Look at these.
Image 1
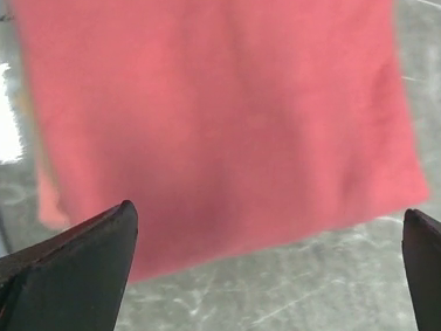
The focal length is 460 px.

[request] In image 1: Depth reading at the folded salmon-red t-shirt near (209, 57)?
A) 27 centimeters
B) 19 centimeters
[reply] A
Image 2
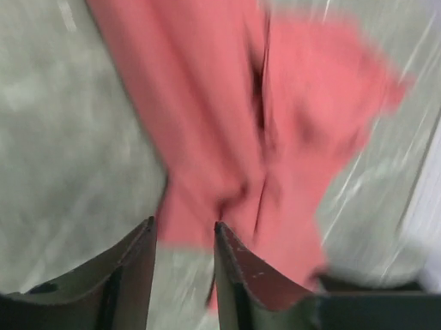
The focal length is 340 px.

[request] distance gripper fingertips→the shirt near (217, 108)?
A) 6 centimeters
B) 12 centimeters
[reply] B
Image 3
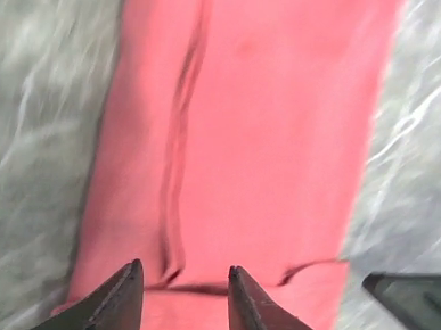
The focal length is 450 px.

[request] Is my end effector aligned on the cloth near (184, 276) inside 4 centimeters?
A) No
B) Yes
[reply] A
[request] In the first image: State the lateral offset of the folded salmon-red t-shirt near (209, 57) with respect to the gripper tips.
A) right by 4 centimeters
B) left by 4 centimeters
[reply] B
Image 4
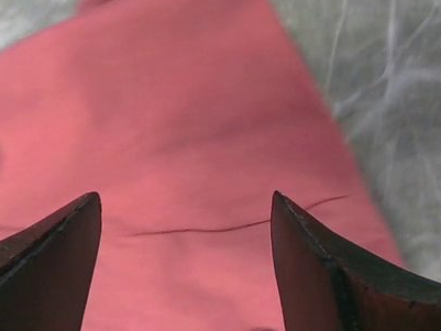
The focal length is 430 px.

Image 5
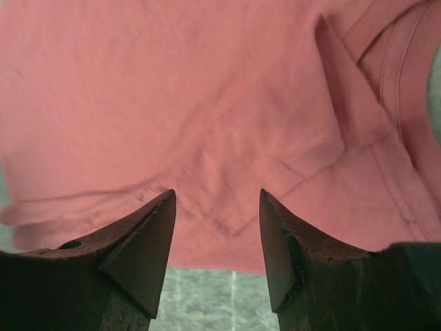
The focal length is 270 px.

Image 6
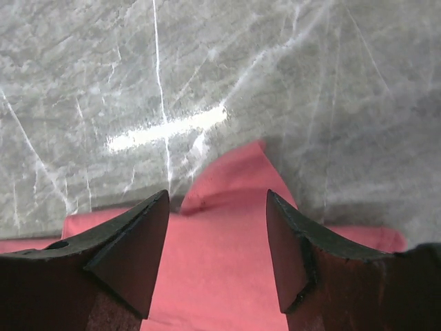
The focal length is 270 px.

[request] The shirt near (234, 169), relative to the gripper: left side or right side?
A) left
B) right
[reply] B
